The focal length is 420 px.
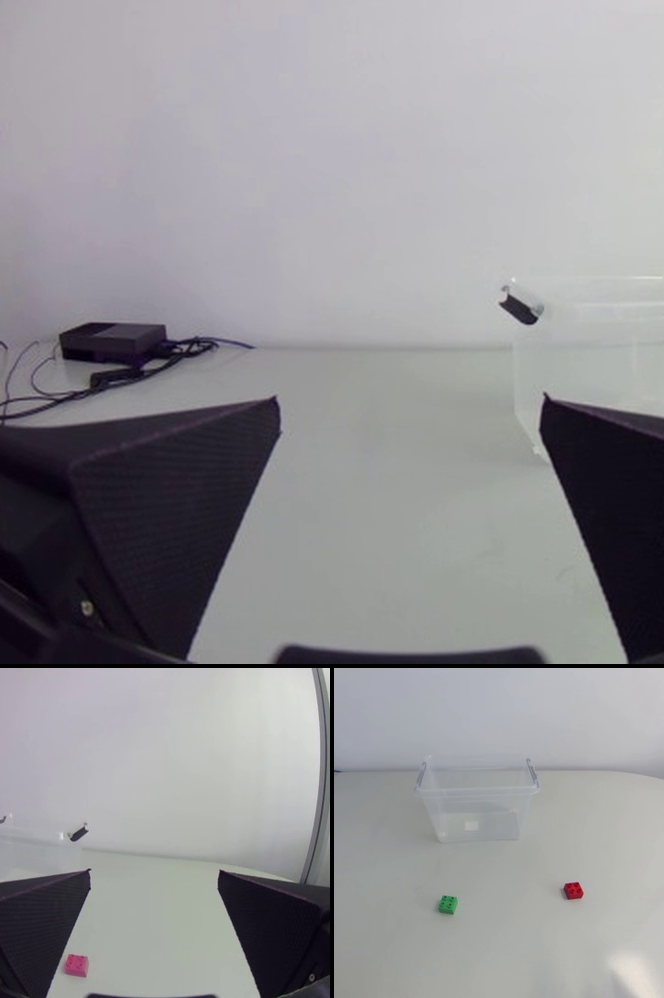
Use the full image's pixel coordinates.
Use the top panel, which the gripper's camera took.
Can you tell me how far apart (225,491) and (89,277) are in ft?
3.404

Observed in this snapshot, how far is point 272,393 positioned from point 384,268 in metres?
0.323

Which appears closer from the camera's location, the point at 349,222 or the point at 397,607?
the point at 397,607

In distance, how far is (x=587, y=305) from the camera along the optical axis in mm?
310

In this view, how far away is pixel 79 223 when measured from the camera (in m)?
0.889

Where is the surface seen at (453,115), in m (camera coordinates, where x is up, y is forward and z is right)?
(0.402, 0.676, 0.212)

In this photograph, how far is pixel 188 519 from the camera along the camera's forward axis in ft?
0.230

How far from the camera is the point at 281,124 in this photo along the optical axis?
74.2 cm

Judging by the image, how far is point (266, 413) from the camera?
10.2 centimetres

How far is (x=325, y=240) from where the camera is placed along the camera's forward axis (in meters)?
0.786

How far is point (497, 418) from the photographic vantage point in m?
0.502

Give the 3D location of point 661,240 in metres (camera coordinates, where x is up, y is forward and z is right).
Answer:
(0.181, 0.647, 0.668)

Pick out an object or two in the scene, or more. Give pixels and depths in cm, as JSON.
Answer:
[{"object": "container", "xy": [629, 351], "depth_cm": 32.4}]

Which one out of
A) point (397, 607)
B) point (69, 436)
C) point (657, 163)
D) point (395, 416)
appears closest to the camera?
point (69, 436)

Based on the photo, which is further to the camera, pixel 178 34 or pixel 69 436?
pixel 178 34

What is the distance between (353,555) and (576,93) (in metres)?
0.842

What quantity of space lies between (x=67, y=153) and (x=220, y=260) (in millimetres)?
552

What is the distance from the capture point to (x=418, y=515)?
0.342m
